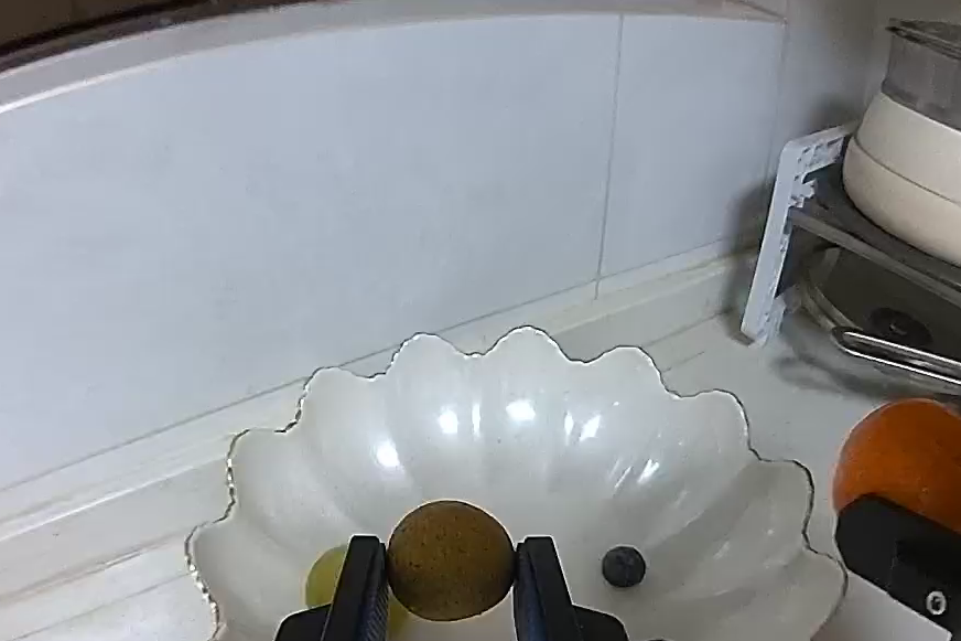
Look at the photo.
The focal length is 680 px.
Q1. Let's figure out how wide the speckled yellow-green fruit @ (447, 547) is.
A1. 0.022 m

